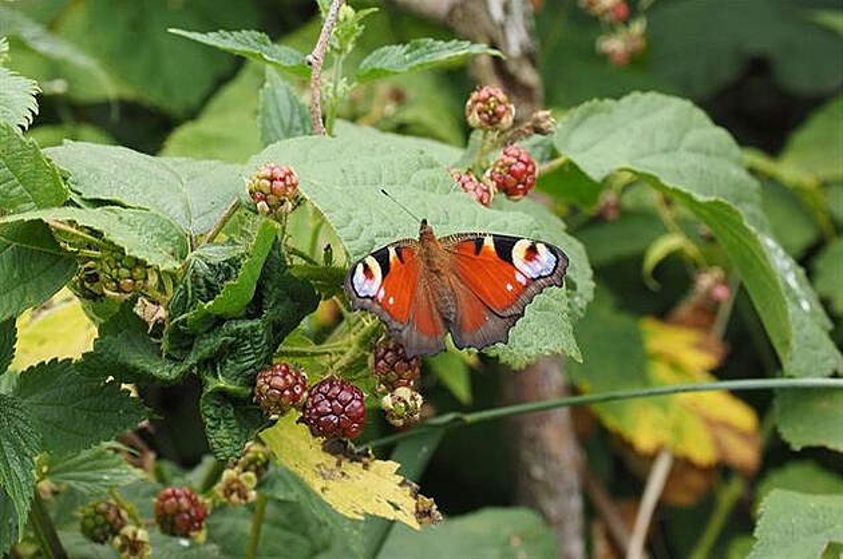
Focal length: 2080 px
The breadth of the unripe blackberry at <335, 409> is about 1.4 centimeters.
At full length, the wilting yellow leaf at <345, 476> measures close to 4.7 centimeters.
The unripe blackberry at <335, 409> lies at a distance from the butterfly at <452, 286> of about 4.1 centimeters.
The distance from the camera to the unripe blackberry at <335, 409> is 49.9 centimeters.
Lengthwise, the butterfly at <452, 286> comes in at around 5.2 centimeters.
